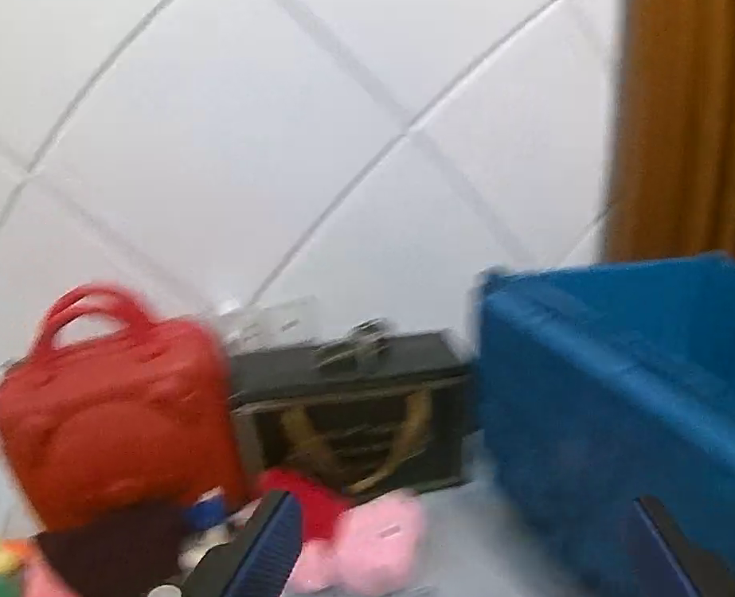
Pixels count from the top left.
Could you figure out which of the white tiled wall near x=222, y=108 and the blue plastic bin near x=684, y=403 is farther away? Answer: white tiled wall
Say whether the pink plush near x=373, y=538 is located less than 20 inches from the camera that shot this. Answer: Yes.
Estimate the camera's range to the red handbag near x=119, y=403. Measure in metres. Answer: 0.442
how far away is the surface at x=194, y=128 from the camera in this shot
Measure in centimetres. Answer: 63.7
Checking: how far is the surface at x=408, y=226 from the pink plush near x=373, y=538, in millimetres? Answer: 506
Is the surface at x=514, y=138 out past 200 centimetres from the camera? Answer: No.
